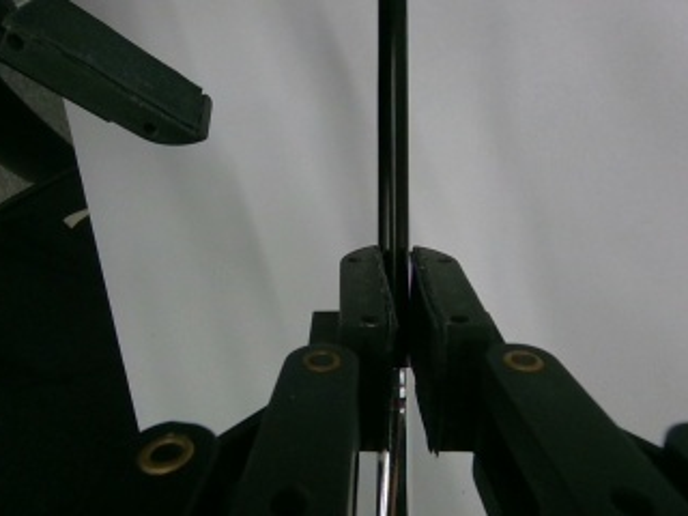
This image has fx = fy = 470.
Please report the distance between the lens and the thin black pen located at x=392, y=130. (Unit: inches)

3.6 inches

Please report the distance between the lens and point x=56, y=366. (Unit: inches)

9.0 inches

Please report the distance between the lens and point x=564, y=256. (Unit: inches)

6.7 inches

Please report the distance between the lens and point x=44, y=218. (Unit: inches)

12.1 inches

Please report the distance between the lens and point x=661, y=44. (Unit: inches)

7.0 inches

Please report the distance between the lens and point x=282, y=345. (Unit: inches)

7.2 inches

Is point x=590, y=54 or point x=609, y=400 the nearer one?

Point x=609, y=400

Can you measure point x=56, y=366 to the thin black pen located at x=392, y=130? (Unit: inches)

8.5 inches

